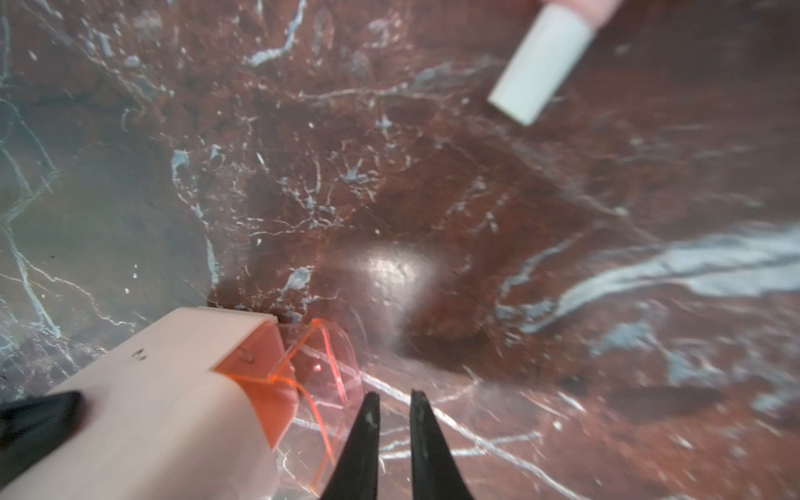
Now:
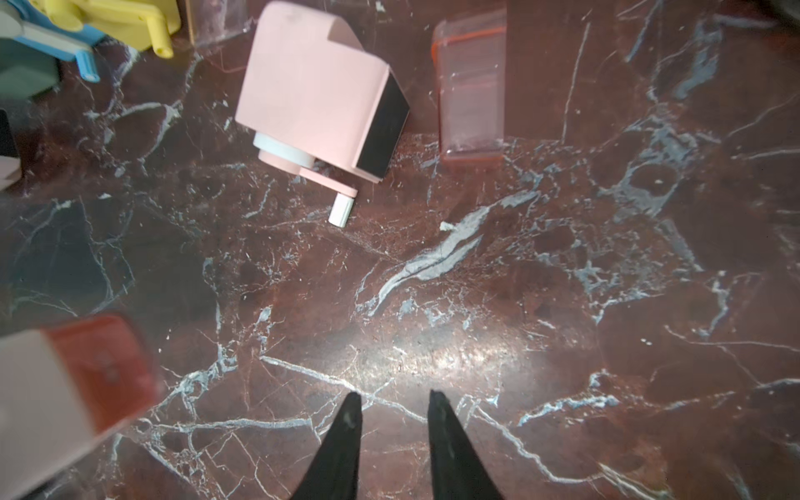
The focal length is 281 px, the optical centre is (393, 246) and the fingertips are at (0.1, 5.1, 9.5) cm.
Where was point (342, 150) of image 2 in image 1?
out of view
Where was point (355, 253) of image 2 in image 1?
[530, 198]
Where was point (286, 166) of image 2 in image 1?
out of view
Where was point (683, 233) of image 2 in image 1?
out of view
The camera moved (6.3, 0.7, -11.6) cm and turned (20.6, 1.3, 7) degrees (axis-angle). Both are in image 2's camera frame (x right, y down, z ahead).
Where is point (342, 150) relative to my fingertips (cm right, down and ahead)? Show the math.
Same point in image 1: out of view, so can't triangulate
Depth by eye ≈ 13.7 cm
Right of the camera ≈ -2.5 cm
Down from the camera ≈ -4.4 cm
Offset = (right, down, depth) − fingertips = (-2.5, -4.4, 13.7) − (0.1, 5.1, 9.5) = (-2.6, -9.5, 4.2) cm
Is that point where the fingertips would close? no
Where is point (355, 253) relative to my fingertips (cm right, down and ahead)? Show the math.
Same point in image 1: (530, 198)
Lens distortion: small
Corrected for the turn = (530, 198) rotated by (-20.6, -1.3, -7) degrees = (521, 284)
Disparity in x = 521 − 355 = 166 px
Pixels from centre = 521 − 393 = 128 px
Depth = (focal length × move right − pixels from centre × move ahead) / disparity = (281 × 6.3 − 128 × (-11.6)) / 166 = (1770.3 − (-1484.8)) / 166 = 3255.1 / 166 = 19.6 cm
Right of the camera = (x − centre x) × depth / focal length = (355 − 393) × 19.6 / 281 = -2.7 cm
Down from the camera = (y − centre y) × depth / focal length = (253 − 246) × 19.6 / 281 = 0.5 cm
Offset = (right, down, depth) − fingertips = (-2.7, 0.5, 19.6) − (0.1, 5.1, 9.5) = (-2.8, -4.6, 10.1) cm
Is that point where the fingertips would close? no
